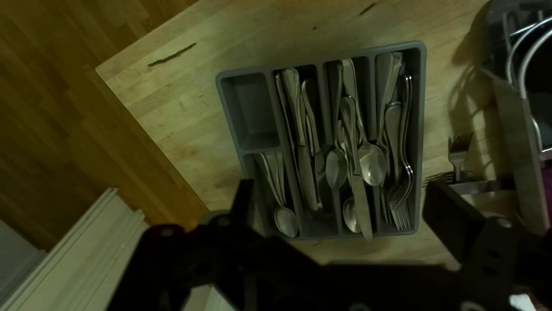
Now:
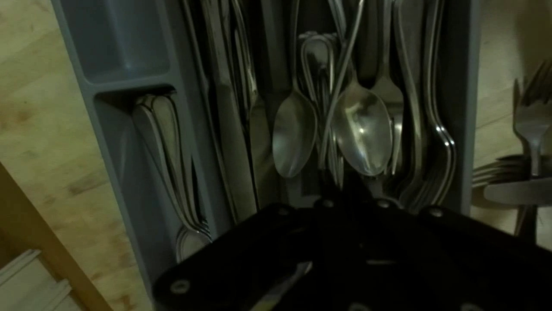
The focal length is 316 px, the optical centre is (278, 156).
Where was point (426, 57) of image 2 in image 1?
[400, 135]
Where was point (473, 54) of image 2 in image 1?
[419, 140]
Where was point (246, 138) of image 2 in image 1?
[311, 166]
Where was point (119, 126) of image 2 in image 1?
[250, 163]
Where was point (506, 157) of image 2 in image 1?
[444, 171]
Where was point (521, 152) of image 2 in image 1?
[452, 169]
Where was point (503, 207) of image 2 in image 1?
hidden
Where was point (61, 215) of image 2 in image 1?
[210, 197]
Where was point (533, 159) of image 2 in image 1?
[457, 173]
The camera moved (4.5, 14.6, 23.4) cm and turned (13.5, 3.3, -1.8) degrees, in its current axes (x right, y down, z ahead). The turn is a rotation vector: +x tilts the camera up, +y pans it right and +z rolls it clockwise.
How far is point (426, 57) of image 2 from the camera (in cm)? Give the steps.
Match in image 1: (400, 135)
Lens distortion: small
With the camera's turn undone = (400, 135) rotated by (-13.5, -3.3, 1.8) degrees = (380, 213)
Disparity in y = 213 - 57 = 156 px
Pixels from centre = 213 - 156 = 57 px
Depth = (focal length × move down - pixels from centre × move ahead) / disparity = (316 × 14.6 - 57 × 23.4) / 156 = (4613.6 - 1333.8) / 156 = 3279.8 / 156 = 21.0 cm
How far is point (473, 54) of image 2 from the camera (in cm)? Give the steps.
Match in image 1: (419, 140)
Lens distortion: small
With the camera's turn undone = (419, 140) rotated by (-13.5, -3.3, 1.8) degrees = (399, 219)
Disparity in y = 219 - 54 = 165 px
Pixels from centre = 219 - 156 = 63 px
Depth = (focal length × move down - pixels from centre × move ahead) / disparity = (316 × 14.6 - 63 × 23.4) / 165 = (4613.6 - 1474.2) / 165 = 3139.4 / 165 = 19.0 cm
